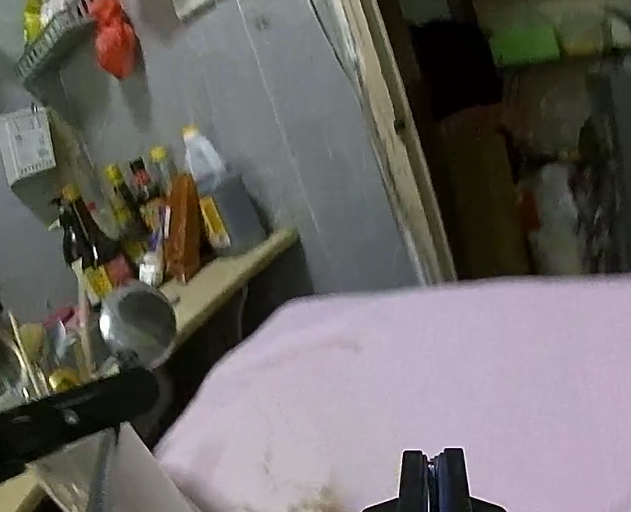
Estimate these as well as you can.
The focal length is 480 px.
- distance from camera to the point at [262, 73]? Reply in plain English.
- About 0.791 m.
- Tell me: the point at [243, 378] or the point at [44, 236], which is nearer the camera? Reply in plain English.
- The point at [243, 378], it seems.
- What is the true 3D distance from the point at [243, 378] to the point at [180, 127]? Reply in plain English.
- My estimate is 0.648 m.
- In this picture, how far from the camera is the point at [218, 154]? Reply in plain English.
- 0.831 m.
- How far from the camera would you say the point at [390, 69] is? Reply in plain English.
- I'd estimate 0.726 m.
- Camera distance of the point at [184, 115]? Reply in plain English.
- Maybe 0.908 m.
